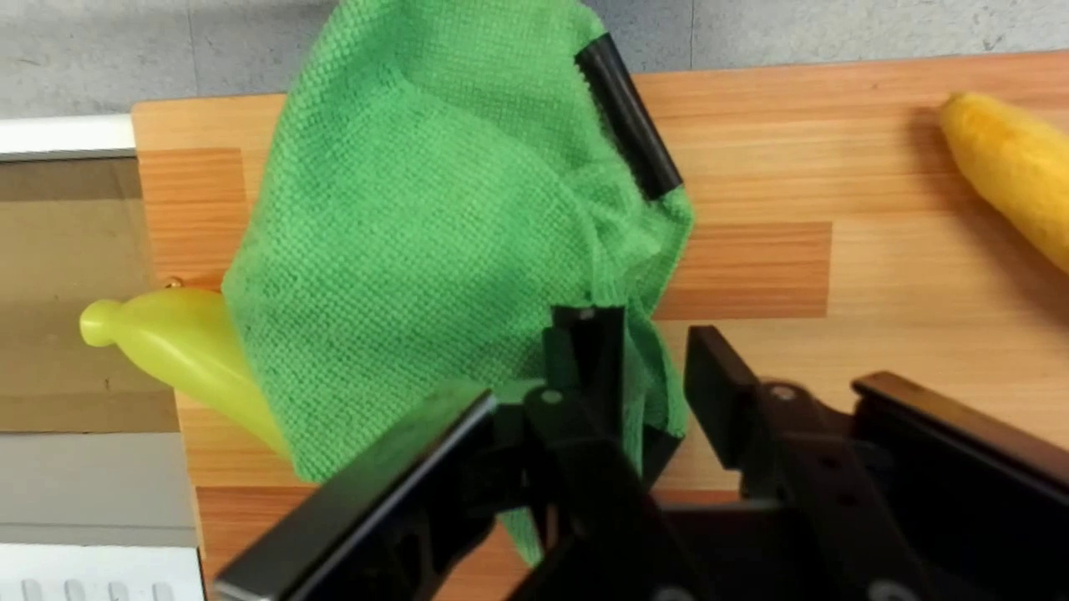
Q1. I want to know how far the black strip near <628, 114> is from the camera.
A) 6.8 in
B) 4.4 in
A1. A)

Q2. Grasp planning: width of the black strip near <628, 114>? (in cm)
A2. 1.1 cm.

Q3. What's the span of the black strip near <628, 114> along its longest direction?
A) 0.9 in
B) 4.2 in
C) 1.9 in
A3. C)

